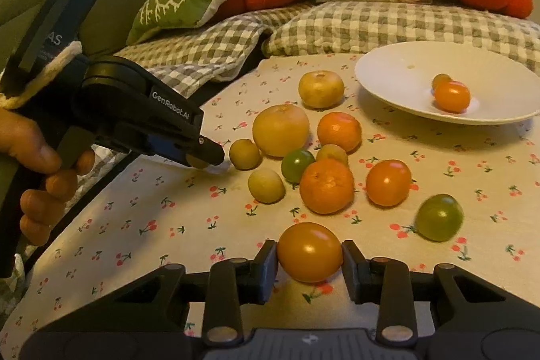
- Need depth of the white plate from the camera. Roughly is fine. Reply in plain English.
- I'd say 32 centimeters.
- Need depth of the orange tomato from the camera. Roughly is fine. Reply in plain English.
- I'd say 13 centimeters.
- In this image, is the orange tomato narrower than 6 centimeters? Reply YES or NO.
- YES
